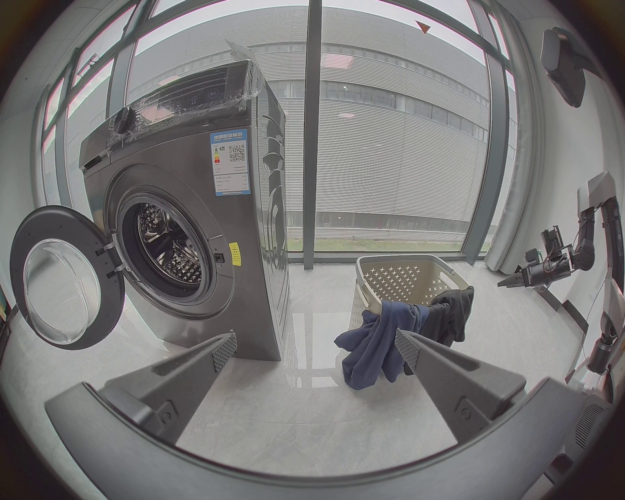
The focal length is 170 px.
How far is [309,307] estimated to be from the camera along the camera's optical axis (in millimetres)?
844

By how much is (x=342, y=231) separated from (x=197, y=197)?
102.1 centimetres

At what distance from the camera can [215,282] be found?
1.257ft

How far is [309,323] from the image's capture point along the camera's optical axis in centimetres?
75.3

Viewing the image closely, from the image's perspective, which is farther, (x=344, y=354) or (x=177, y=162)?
(x=344, y=354)

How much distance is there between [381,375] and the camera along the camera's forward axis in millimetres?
516

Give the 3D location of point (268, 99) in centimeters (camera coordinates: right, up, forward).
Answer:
(-9.4, 32.8, 28.4)

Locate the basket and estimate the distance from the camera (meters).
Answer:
(406,277), 0.658 meters

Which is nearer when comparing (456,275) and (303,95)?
(456,275)

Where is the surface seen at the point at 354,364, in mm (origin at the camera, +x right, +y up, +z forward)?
(140, -372, 478)

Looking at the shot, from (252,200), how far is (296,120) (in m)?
0.799

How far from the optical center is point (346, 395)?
0.463 metres

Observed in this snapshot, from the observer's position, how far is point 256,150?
259mm

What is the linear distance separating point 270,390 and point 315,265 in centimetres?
82.8

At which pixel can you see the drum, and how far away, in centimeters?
[165,250], 57.5 centimeters

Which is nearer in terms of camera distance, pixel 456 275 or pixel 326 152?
pixel 456 275

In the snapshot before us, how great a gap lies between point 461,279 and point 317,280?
2.501ft

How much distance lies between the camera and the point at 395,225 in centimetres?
118.9

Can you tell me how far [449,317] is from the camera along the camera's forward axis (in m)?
0.398
